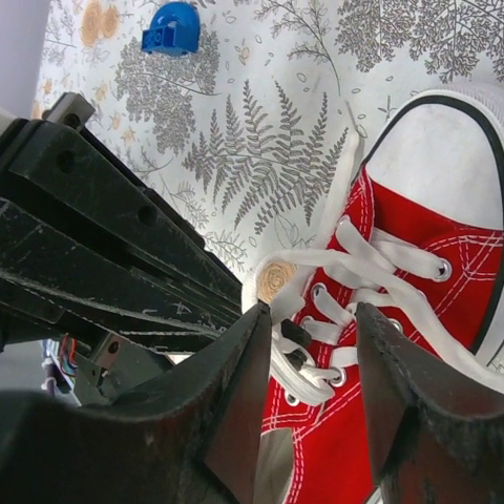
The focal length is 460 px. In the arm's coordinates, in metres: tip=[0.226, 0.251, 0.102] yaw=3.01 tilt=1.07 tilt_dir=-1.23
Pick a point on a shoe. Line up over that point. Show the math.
Shoe: pixel (426, 249)
Spot straight below the gripper: (441, 296)
Offset right in the picture ≈ 0.015 m (measured parallel to the ground, though from here the point appears left of the landing spot)
Offset up in the picture ≈ 0.022 m
Picture right, in the arm's axes = (cos(yaw), sin(yaw)) = (cos(3.01), sin(3.01)) = (-0.991, 0.131)
Picture up, in the arm's axes = (-sin(yaw), cos(yaw)) = (-0.131, -0.991)
Move = offset right × picture right + offset up × picture up = 0.015 × (-0.991, 0.131) + 0.022 × (-0.131, -0.991) = (-0.018, -0.020) m
Target = tip + move = (0.226, 0.251) + (-0.018, -0.020) = (0.208, 0.231) m
Distance to move = √((-0.018)² + (-0.020)²) = 0.027 m
Lined up before moving (within 0.02 m)? 0.027 ≥ 0.02, so no
